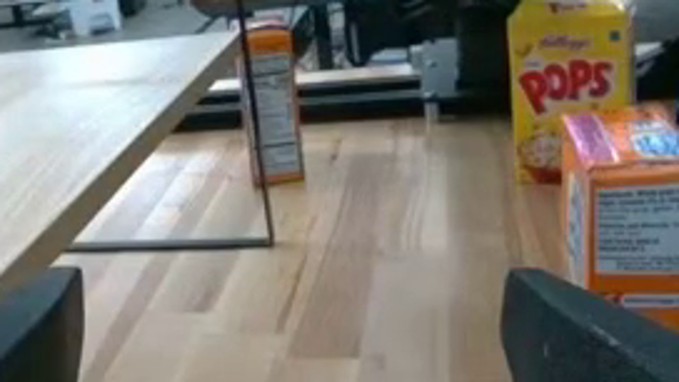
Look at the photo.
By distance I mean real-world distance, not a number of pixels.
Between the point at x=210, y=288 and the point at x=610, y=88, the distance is 290 millimeters.
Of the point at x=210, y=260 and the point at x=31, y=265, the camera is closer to the point at x=31, y=265.
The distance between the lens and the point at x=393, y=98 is 771 millimeters.
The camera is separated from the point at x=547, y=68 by 564 millimeters.
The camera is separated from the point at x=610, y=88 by 554 millimeters.
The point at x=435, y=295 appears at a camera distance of 471 millimeters.
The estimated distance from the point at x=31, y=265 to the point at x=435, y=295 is 280 millimeters.
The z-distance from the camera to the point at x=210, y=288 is 503 millimeters.
